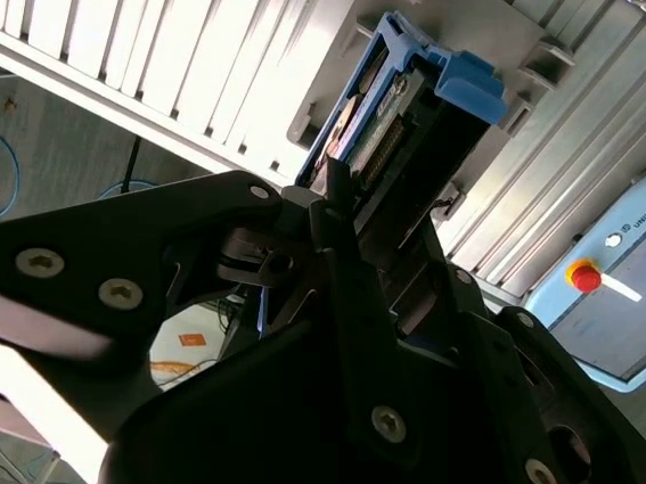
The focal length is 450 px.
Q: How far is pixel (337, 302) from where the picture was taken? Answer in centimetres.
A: I'd estimate 8.6 cm.
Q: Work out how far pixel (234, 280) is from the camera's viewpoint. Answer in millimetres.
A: It's 111 mm away.
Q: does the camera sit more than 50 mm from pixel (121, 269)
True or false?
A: True.
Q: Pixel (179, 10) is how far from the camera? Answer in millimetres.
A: Roughly 432 mm from the viewpoint.
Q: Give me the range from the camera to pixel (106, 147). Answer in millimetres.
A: 1406 mm, roughly.
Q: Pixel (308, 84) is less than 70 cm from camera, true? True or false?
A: True.
